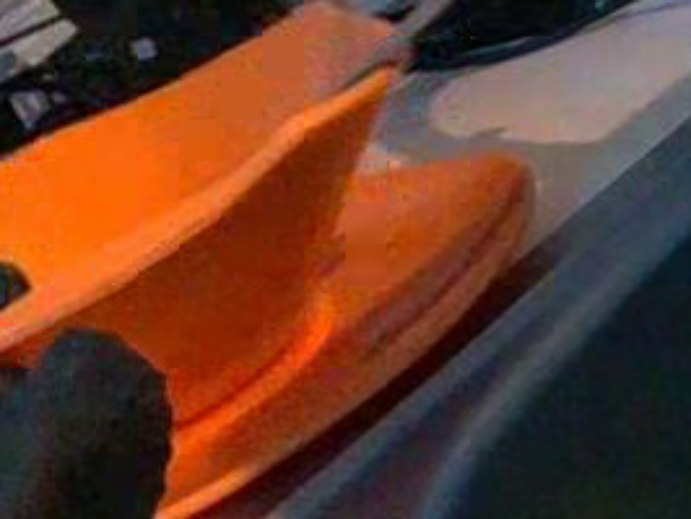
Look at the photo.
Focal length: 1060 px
<question>I'm trying to tell which is farther from the camera, the point at (461, 496) or the point at (89, 63).</question>
<answer>The point at (89, 63).</answer>
<question>I need to know which is nearer the camera, the point at (175, 40) or the point at (364, 419).</question>
<answer>The point at (364, 419).</answer>
<question>Between the point at (476, 354) and the point at (6, 346), which is further from where the shot was taken?</question>
<answer>The point at (476, 354).</answer>
<question>Please tell me the depth of the point at (32, 50) as seen from the camera. No need to be exact. Say it as you would aloud.</question>
<answer>Seventy-one centimetres.</answer>
<question>Tell me how far it is between the point at (6, 346) and the point at (89, 63). No need to be exact. Say it as you would aloud.</question>
<answer>Fifty-five centimetres.</answer>
<question>Work out how far the point at (476, 354) is from the point at (175, 40). No need to be exact. Say it as you would aloud.</question>
<answer>Forty-eight centimetres.</answer>
